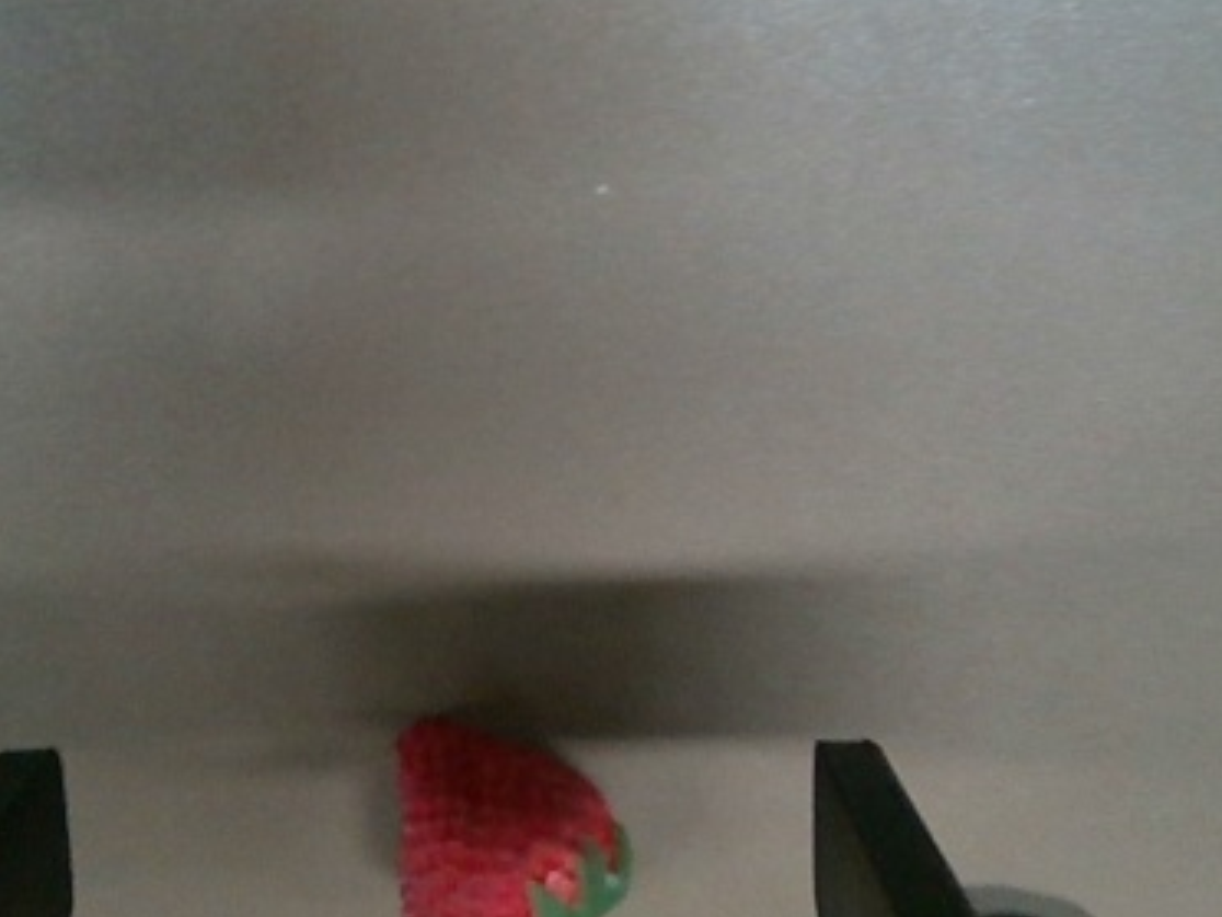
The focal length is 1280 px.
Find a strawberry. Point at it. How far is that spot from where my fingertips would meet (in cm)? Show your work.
Where the fingertips would meet: at (443, 774), depth ≈ 16.4 cm
Strawberry: at (514, 849), depth ≈ 17.6 cm
Forward = object depth - fingertip depth = 17.6 - 16.4 = 1.2 cm
Right of the fingertips ≈ 0.9 cm
Down from the fingertips ≈ 1.5 cm
Total distance = √(forward² + right² + down²) = √(1.2² + 0.9² + 1.5²) = 2.1 cm
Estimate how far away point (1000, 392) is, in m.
0.179
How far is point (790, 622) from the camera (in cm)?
18.7
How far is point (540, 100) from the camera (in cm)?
16.9
